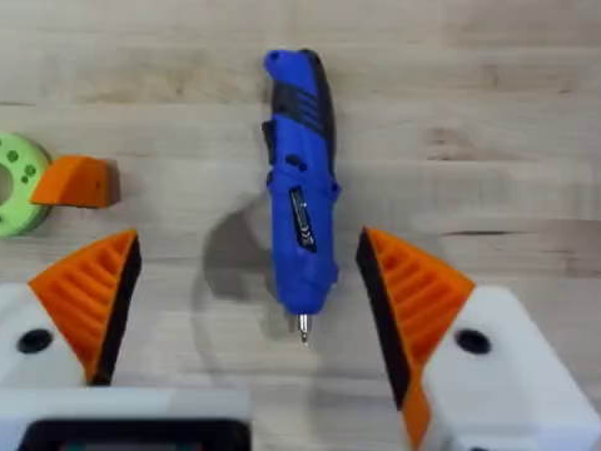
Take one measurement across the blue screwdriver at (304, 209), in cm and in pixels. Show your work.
Real size ≈ 19.9 cm
Opposite edges: (292, 50), (313, 315)
Size in the image = √((313 − 292)² + (315 − 50)²) = 266 px
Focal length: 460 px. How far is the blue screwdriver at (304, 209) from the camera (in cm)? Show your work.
Distance = focal length × real size / size in the image = 460 × 19.9 / 266 = 34.4 cm
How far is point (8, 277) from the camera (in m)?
0.395
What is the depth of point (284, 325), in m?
0.377
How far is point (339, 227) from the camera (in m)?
0.374
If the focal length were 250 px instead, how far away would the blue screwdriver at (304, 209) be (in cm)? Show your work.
Distance = focal length × real size / size in the image = 250 × 19.9 / 266 = 18.7 cm
